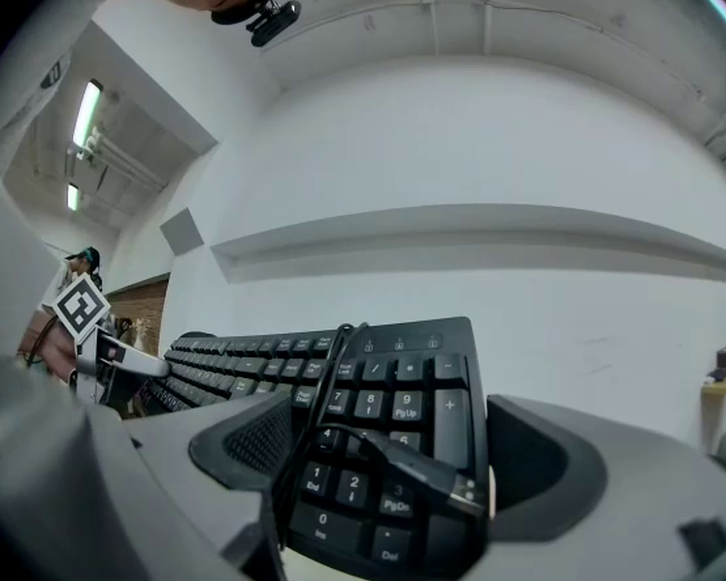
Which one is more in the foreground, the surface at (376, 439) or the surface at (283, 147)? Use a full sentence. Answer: Of the surface at (376, 439) and the surface at (283, 147), nearest the camera position is the surface at (376, 439).
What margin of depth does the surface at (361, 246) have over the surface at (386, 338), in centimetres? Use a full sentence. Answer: The camera's distance to the surface at (361, 246) is greater than its distance to the surface at (386, 338) by 63.7 cm.
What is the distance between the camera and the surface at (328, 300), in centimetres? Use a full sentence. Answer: Seen from the camera, the surface at (328, 300) lies at a depth of 74.5 cm.
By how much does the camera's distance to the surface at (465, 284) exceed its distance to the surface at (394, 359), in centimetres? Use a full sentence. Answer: The front-to-back separation from the surface at (394, 359) back to the surface at (465, 284) is 48.8 cm.
